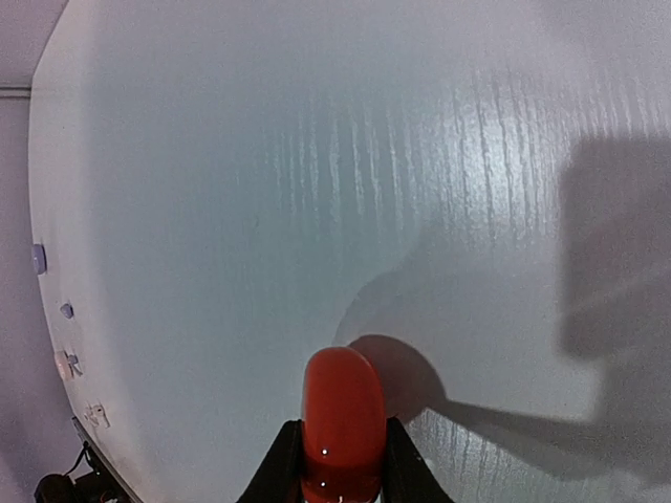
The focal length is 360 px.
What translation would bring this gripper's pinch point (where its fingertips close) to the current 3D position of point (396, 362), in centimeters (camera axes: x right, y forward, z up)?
(1.7, 1.2, 1.8)

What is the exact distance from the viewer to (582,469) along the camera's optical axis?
7.4 cm

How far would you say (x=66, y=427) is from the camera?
1.928 feet

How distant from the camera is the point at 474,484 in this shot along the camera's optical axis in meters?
0.095

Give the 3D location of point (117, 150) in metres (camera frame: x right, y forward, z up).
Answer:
(-0.145, 0.200, 0.066)

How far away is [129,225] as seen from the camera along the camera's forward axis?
0.655 ft

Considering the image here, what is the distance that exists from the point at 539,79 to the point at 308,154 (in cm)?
7.3

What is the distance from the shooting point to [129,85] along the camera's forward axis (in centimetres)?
18.4

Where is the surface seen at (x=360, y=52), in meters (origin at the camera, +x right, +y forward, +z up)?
(0.007, 0.097, 0.060)

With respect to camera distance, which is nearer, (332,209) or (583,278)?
(583,278)

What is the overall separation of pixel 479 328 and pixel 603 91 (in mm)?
69

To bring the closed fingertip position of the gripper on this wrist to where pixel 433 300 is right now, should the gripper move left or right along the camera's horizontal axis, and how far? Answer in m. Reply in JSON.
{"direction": "right", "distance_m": 0.025}

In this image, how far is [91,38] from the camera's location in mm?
231

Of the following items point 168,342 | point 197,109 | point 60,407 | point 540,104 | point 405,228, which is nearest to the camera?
point 540,104

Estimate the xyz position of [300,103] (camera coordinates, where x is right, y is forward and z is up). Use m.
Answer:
(-0.012, 0.112, 0.049)

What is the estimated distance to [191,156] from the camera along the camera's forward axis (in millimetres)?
150

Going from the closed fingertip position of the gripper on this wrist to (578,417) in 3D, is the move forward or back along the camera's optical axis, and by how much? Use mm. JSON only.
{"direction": "back", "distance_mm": 18}

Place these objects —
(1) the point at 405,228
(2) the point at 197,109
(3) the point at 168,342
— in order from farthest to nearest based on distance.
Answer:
(3) the point at 168,342 → (2) the point at 197,109 → (1) the point at 405,228

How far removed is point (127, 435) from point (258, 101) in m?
0.366

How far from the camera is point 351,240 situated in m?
0.108

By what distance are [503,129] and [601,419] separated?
0.269 ft

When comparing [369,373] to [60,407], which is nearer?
[369,373]

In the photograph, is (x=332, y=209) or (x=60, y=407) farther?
(x=60, y=407)

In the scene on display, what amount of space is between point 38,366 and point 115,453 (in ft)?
1.236

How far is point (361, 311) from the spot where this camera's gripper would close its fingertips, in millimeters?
38

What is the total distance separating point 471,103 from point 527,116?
0.015 metres

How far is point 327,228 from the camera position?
0.113m
